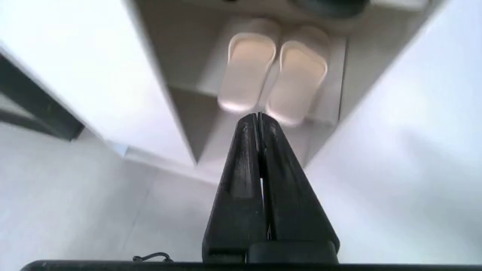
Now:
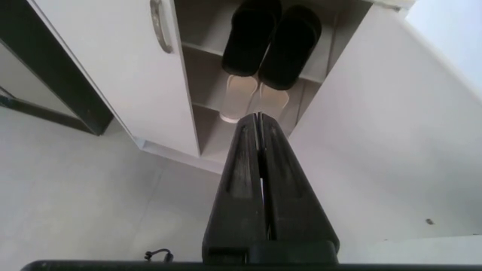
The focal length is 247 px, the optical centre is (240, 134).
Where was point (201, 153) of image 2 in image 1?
[197, 162]
